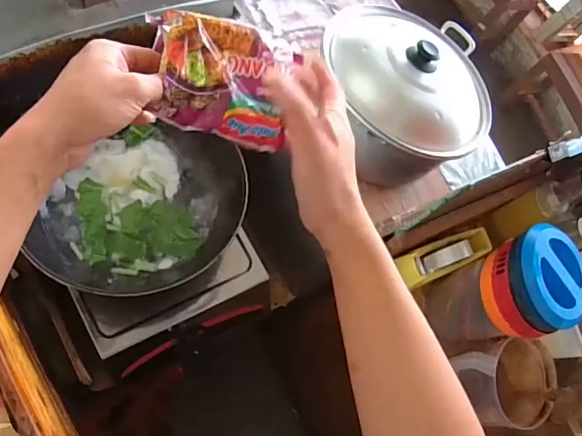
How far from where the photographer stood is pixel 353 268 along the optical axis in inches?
14.76

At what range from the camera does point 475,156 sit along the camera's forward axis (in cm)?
103.9

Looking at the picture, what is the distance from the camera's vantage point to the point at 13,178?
0.28 meters

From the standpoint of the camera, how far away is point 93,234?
2.037 ft

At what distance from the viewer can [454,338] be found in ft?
2.43

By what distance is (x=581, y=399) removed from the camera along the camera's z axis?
713mm

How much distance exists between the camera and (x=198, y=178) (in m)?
0.69

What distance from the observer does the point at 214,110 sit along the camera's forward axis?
376mm

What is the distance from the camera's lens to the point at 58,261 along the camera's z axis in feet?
1.89
